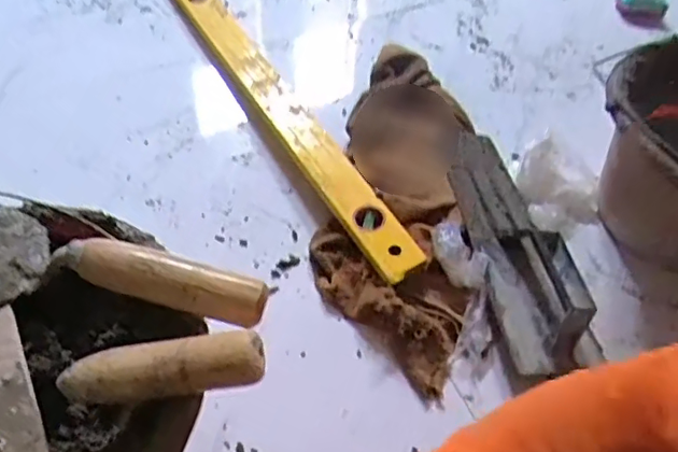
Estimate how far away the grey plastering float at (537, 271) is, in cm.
63.9
